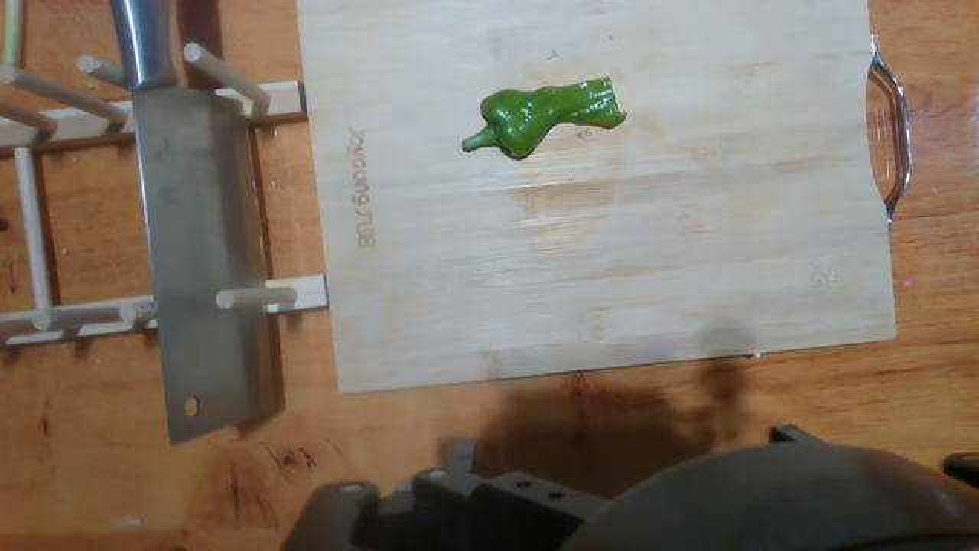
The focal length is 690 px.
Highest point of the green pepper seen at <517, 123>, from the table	1.3 in
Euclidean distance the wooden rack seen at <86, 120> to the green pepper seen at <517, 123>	10.0 in
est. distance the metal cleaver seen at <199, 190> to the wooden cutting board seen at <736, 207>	11.8 in
